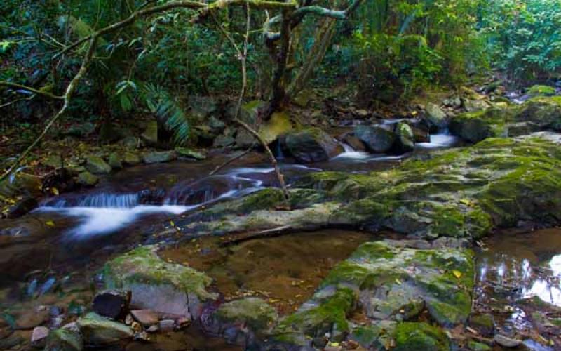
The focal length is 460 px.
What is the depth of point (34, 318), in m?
3.518
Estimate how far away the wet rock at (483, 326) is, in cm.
299.5
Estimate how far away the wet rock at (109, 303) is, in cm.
332.8
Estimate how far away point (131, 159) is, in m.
8.305
